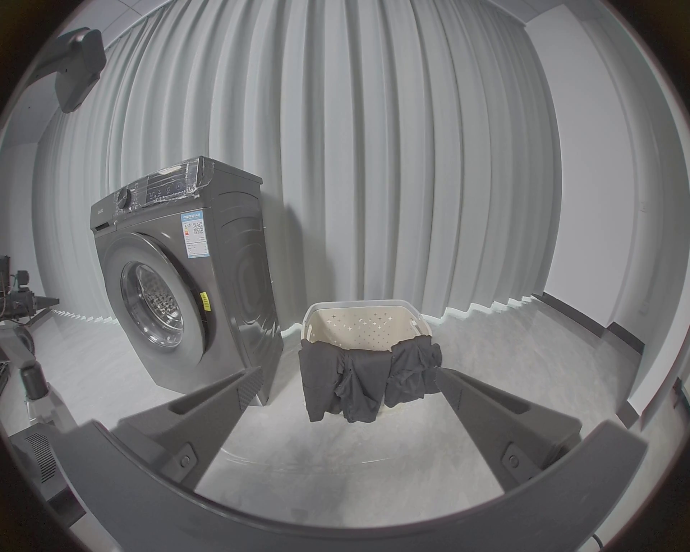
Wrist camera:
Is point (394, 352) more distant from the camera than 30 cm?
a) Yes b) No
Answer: a) Yes
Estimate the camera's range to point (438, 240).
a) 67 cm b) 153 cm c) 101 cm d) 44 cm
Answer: c) 101 cm
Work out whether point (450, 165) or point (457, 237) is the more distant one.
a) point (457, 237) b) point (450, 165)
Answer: a) point (457, 237)
